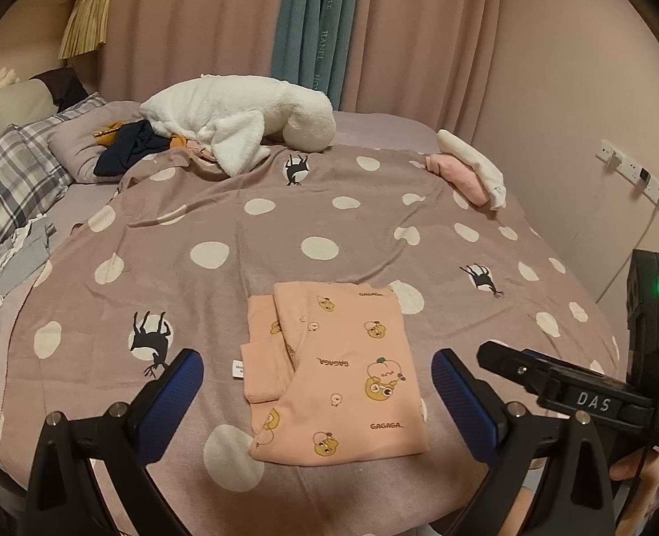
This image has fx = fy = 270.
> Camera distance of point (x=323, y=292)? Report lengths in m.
Its depth is about 0.355 m.
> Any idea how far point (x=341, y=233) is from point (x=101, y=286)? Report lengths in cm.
I get 44.8 cm.
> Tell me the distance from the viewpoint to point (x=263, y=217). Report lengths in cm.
About 53.1 cm.
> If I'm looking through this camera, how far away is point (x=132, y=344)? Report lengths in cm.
Depth: 27.1 cm.
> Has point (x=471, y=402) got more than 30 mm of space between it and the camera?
Yes
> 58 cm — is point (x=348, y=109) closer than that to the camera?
No
